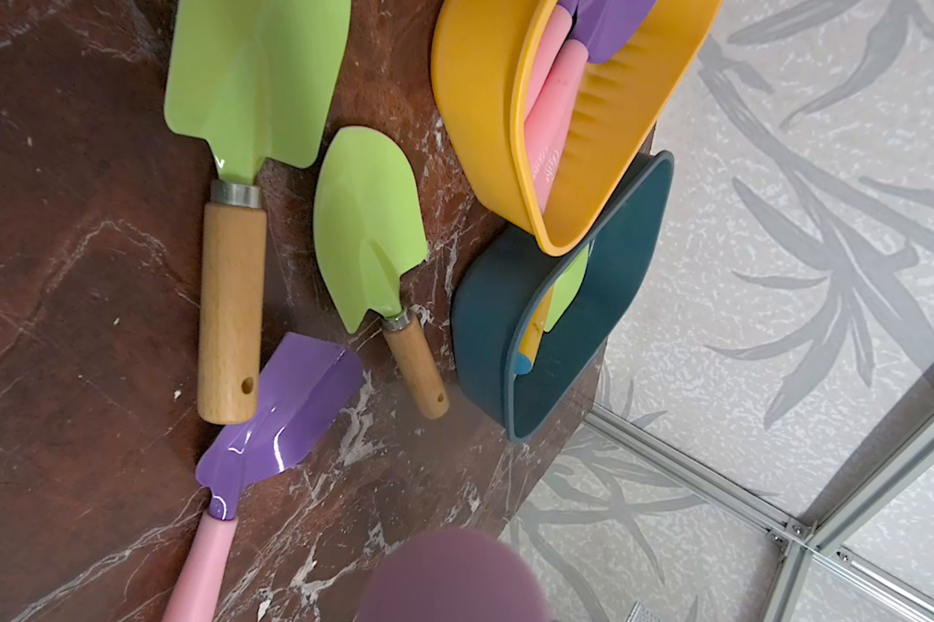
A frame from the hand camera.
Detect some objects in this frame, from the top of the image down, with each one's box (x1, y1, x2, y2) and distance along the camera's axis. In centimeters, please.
green trowel with wooden handle: [313, 127, 449, 419]; 28.1 cm
dark teal plastic bin: [452, 152, 674, 442]; 35.3 cm

